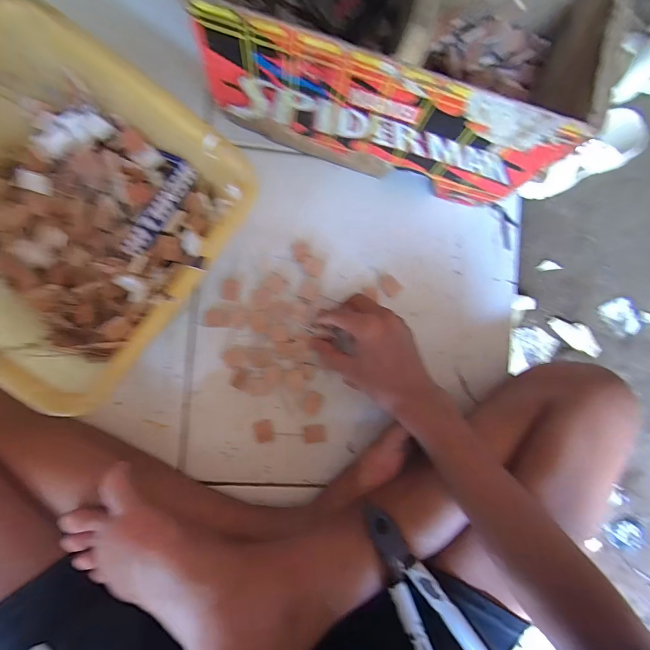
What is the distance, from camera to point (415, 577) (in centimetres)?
33.4

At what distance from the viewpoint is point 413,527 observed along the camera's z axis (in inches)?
13.97

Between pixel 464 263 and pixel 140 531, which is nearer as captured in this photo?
pixel 140 531

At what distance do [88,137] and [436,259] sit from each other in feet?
1.338

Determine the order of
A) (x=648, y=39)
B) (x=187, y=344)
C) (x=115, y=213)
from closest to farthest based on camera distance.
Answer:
(x=115, y=213) → (x=187, y=344) → (x=648, y=39)

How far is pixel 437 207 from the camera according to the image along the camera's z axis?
0.460 meters

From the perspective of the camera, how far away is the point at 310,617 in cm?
31.5

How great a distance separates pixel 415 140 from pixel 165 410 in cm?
39.6

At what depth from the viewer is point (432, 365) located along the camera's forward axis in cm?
46.0

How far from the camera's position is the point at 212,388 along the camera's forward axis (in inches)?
16.71

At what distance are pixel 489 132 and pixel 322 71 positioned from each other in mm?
156

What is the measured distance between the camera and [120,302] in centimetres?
37.7

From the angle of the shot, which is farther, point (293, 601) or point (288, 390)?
point (288, 390)

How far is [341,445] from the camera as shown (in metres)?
0.435

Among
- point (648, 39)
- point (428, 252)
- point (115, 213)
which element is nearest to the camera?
point (115, 213)

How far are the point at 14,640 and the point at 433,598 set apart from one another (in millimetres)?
354

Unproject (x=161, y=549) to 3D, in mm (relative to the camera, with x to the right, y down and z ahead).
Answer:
(-143, 197, 319)

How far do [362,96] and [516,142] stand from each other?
0.146 metres

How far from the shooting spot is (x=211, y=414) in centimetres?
42.4

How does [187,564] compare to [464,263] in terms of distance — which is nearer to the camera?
[187,564]

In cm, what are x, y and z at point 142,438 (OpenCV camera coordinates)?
(-20.8, 12.9, 41.3)

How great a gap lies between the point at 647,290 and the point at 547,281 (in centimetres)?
24.3

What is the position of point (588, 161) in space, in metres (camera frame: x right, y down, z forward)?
(0.399, -0.247, 0.552)
